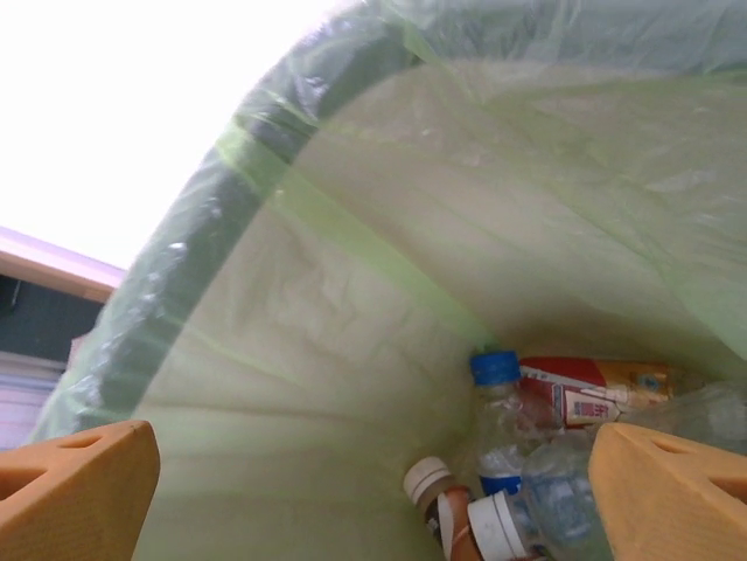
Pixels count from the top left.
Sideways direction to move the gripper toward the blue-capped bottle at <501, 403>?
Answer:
Right.
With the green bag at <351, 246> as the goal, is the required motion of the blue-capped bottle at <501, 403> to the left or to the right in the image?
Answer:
Left.
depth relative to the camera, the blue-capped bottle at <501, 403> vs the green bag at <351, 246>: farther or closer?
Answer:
Farther.
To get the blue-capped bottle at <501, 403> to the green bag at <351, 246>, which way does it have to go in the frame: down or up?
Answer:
Up.
